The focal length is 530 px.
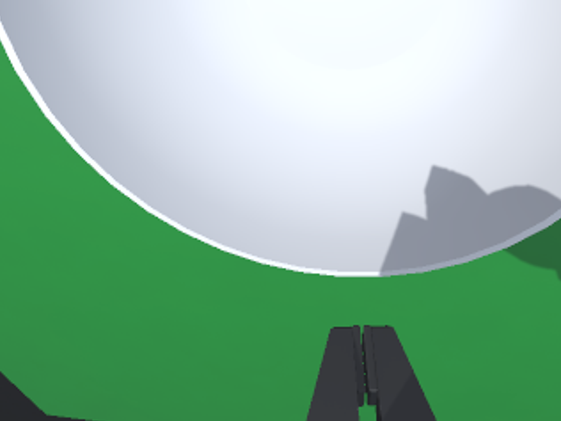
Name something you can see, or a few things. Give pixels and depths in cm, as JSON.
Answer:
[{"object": "bowl", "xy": [350, 54], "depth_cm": 20.7}]

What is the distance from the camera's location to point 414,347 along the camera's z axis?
352 mm

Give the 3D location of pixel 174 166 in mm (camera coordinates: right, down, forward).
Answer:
(-41, -17, 212)

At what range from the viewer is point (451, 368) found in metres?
0.362

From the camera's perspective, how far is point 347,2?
0.631ft

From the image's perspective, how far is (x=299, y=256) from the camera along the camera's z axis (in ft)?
0.694

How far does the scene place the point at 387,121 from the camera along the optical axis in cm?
21.4

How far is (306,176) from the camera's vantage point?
22.3 centimetres

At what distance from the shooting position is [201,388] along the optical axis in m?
0.468

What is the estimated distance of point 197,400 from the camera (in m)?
0.488
